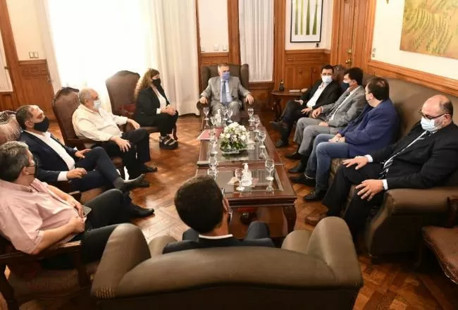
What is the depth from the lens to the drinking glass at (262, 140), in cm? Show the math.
Opposite edges: (261, 130), (261, 147)
Actual size parallel to the image plane ≈ 15.8 cm
Size in pixels = 147 − 130 = 17 px
Focal length ≈ 350 px
Distance = focal length × actual size / size in pixels = 350 × 15.8 / 17 = 325.3 cm
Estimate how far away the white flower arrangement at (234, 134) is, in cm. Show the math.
Opposite edges: (235, 121), (235, 150)
Actual size parallel to the image plane ≈ 24.4 cm
Size in pixels = 150 − 121 = 29 px
Distance = focal length × actual size / size in pixels = 350 × 24.4 / 29 = 294.5 cm
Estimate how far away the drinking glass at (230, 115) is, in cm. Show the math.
Opposite edges: (229, 108), (229, 123)
Actual size parallel to the image plane ≈ 15.8 cm
Size in pixels = 123 − 108 = 15 px
Distance = focal length × actual size / size in pixels = 350 × 15.8 / 15 = 368.7 cm
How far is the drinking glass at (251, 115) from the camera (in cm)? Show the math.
Opposite edges: (250, 107), (251, 121)
Actual size parallel to the image plane ≈ 15.2 cm
Size in pixels = √((251 − 250)² + (121 − 107)²) = 14 px
Distance = focal length × actual size / size in pixels = 350 × 15.2 / 14 = 380.0 cm
